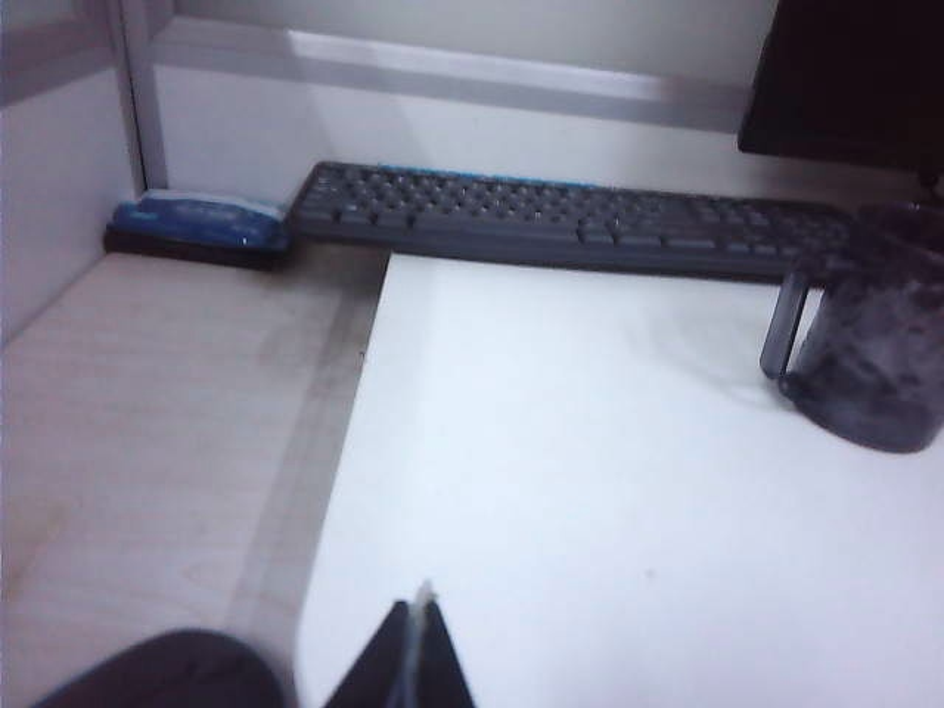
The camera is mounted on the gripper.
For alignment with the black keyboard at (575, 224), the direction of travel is right.
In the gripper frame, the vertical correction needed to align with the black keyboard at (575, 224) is 2.7 inches down.
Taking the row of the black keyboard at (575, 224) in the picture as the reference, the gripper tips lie below it.
